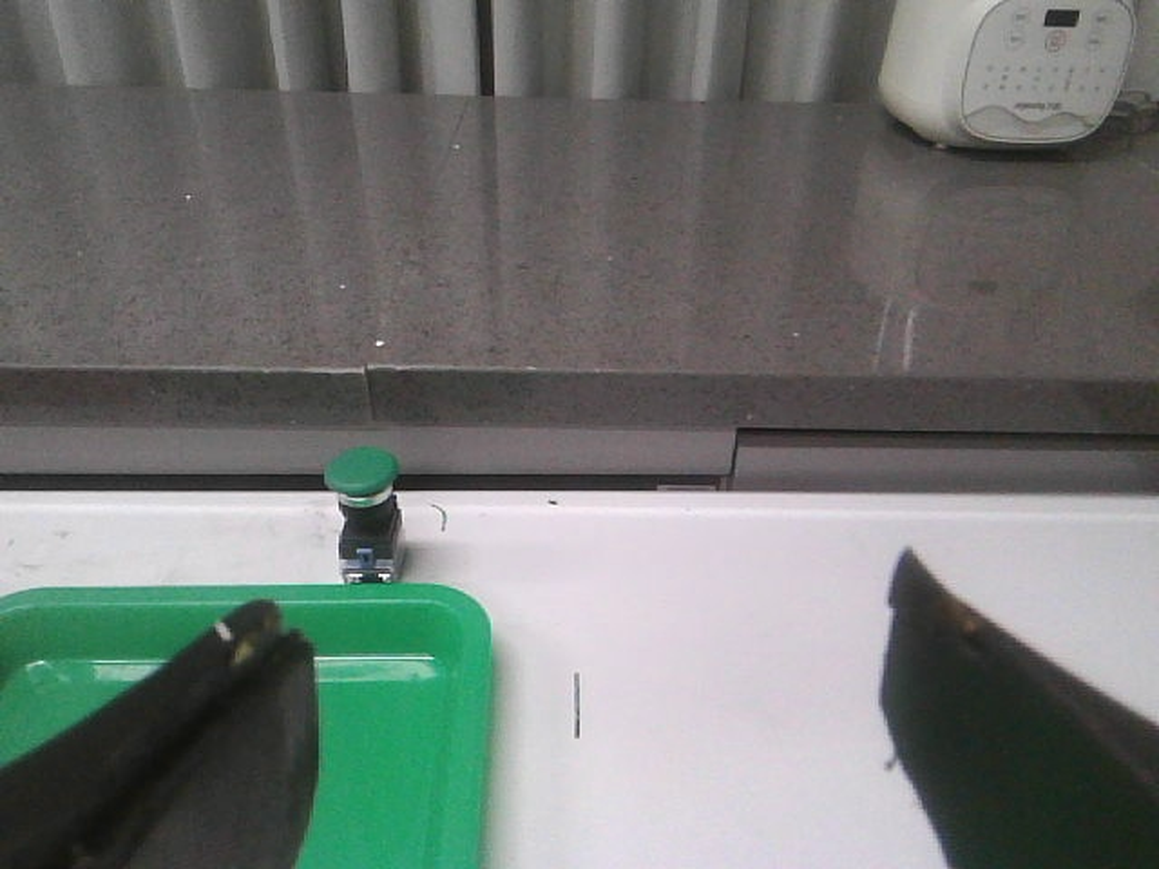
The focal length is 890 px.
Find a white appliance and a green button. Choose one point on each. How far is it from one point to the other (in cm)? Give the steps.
White appliance: at (980, 73), depth ≈ 82.5 cm
Green button: at (364, 471), depth ≈ 47.0 cm
Difference in the image plane ≈ 59.2 cm
Depth difference = 82.5 - 47.0 = 35.5 cm
Total distance = √(difference in the image plane² + depth difference²) = √(59.2² + 35.5²) = 69.0 cm
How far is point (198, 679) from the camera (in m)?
0.091
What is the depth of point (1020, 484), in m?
0.589
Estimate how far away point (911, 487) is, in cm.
59.1
